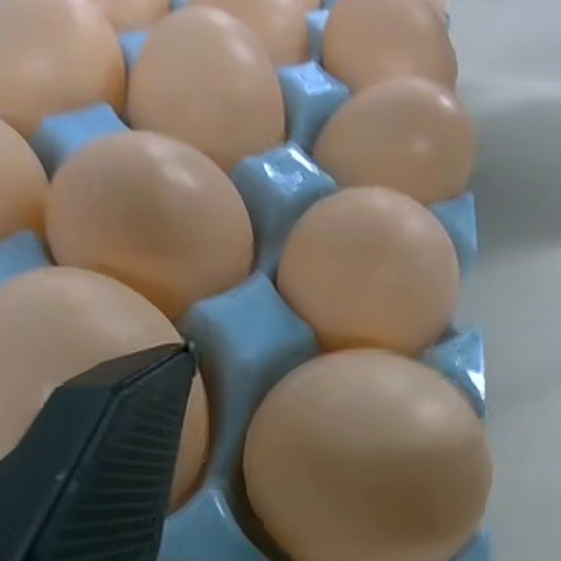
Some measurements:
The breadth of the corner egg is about 4.2 cm.
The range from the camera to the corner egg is 10.7 cm.
